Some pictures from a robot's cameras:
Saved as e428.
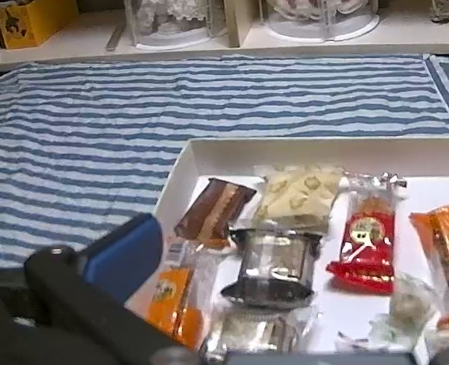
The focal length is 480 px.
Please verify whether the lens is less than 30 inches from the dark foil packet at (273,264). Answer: Yep
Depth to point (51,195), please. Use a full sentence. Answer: Point (51,195) is at a depth of 21.9 inches.
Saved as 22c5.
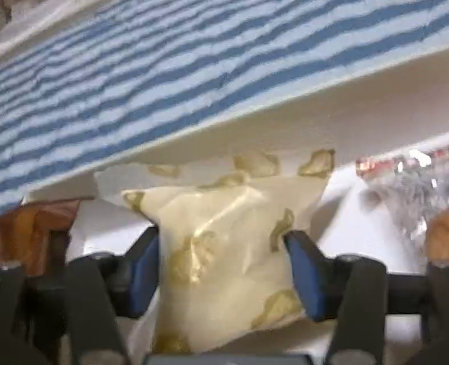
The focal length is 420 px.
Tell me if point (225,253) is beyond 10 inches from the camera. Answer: Nope
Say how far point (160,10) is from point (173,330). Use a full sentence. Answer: The real-world distance between point (160,10) and point (173,330) is approximately 11.4 inches.
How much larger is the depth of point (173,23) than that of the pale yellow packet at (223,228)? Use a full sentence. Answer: Relative to the camera, point (173,23) is deeper than the pale yellow packet at (223,228) by 7.1 inches.
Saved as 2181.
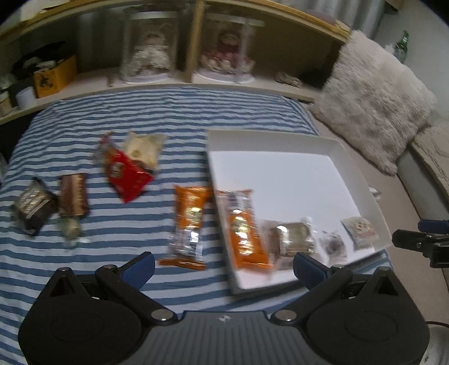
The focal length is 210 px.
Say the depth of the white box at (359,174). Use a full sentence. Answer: The camera's distance to the white box at (359,174) comes out to 15.3 inches.
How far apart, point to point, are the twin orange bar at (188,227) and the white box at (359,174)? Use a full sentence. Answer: In the real scene, the twin orange bar at (188,227) and the white box at (359,174) are separated by 14.7 inches, point to point.
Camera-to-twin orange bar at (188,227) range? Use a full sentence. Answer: The distance from the camera to the twin orange bar at (188,227) is 10.8 inches.
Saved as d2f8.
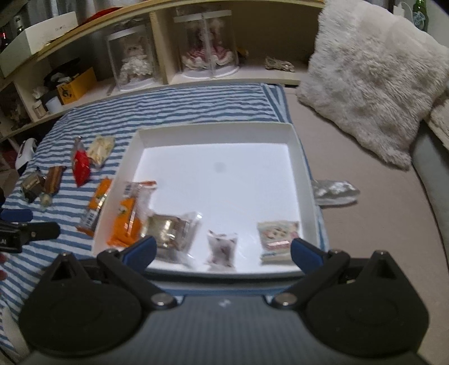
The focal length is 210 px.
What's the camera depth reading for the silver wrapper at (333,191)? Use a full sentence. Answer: The silver wrapper at (333,191) appears at a camera distance of 13.5 inches.
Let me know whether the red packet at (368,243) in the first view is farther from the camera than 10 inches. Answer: Yep
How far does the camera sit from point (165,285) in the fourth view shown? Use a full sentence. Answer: The range from the camera to point (165,285) in the fourth view shown is 10.6 inches.
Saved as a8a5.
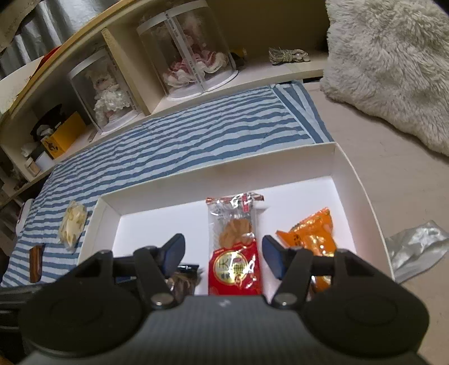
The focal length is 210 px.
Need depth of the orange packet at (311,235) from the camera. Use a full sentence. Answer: From where the picture was taken, the orange packet at (311,235) is about 6.6 inches away.
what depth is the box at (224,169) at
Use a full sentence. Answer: The box at (224,169) lies at roughly 9.1 inches from the camera.
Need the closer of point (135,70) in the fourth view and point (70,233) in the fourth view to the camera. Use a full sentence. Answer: Weighing point (135,70) in the fourth view against point (70,233) in the fourth view for camera distance, the nearer is point (70,233) in the fourth view.
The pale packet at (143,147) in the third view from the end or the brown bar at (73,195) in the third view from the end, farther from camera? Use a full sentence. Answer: Between the pale packet at (143,147) in the third view from the end and the brown bar at (73,195) in the third view from the end, the object deeper in the scene is the pale packet.
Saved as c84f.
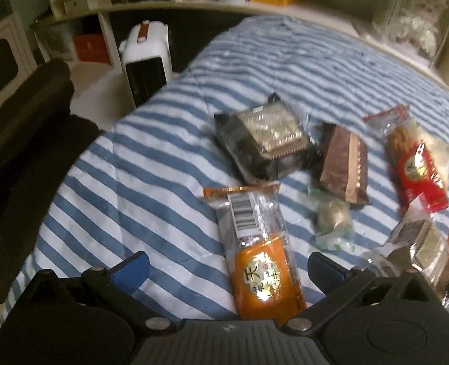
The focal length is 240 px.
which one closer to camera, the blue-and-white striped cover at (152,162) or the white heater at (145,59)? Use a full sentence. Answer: Of the blue-and-white striped cover at (152,162) and the white heater at (145,59), the lower depth value goes to the blue-and-white striped cover.
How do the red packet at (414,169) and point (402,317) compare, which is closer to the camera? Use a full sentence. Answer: Comparing the red packet at (414,169) with point (402,317), the nearer to the camera is point (402,317).
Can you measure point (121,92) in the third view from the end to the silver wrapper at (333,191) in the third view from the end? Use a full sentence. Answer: A string stretched from point (121,92) in the third view from the end to the silver wrapper at (333,191) in the third view from the end would measure 27.3 inches.
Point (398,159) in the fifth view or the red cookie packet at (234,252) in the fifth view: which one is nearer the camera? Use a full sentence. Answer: Between the red cookie packet at (234,252) in the fifth view and point (398,159) in the fifth view, the nearer to the camera turns out to be the red cookie packet at (234,252) in the fifth view.
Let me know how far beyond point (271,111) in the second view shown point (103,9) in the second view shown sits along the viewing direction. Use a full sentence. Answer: Point (103,9) in the second view shown is farther from the camera than point (271,111) in the second view shown by 8.5 inches.
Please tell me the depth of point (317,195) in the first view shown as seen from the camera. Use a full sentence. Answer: Relative to the camera, point (317,195) in the first view shown sits at a depth of 18.5 inches.
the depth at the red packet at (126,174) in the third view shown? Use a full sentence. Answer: Along the camera's viewing axis, the red packet at (126,174) in the third view shown is 11.4 inches out.
